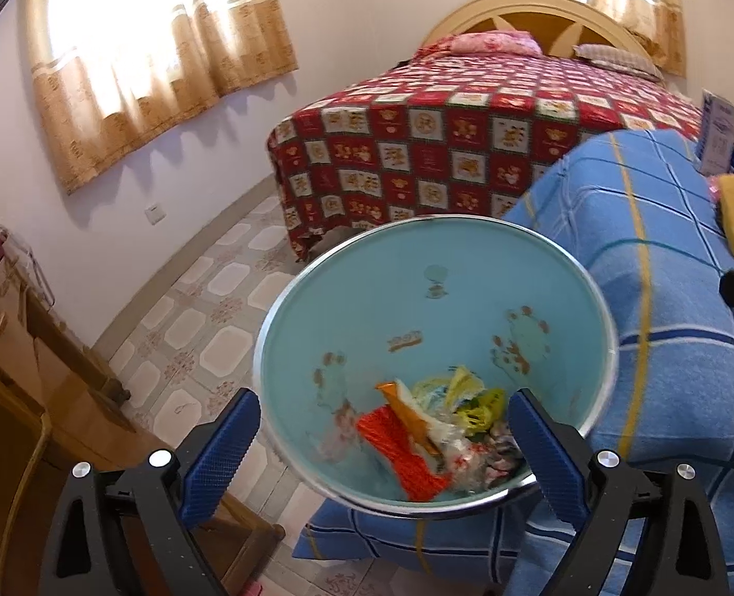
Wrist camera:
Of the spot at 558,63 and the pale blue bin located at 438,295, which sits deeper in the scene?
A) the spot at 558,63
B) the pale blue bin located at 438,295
A)
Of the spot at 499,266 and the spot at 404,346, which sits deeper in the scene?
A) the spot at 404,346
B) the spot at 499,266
A)
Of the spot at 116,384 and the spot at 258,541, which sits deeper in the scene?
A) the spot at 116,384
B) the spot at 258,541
A)
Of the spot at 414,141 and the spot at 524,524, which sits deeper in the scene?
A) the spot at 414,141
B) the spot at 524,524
A)
